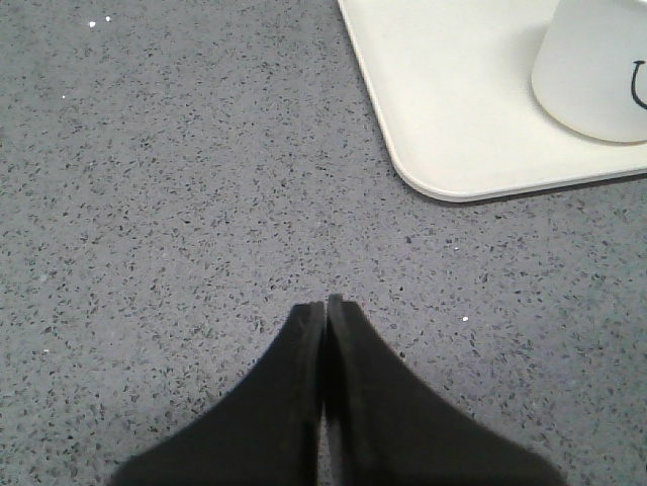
What's the range from the camera to the spot at pixel <4, 62> in millimetres?
Answer: 335 millimeters from the camera.
Can you measure the spot at pixel <538, 247> to the spot at pixel <250, 248> in millimetres?
Answer: Just about 145 millimeters.
Measure the spot at pixel <412, 311> to the spot at pixel <76, 343>, straight line. I need it in millimetres.
Answer: I get 153 millimeters.
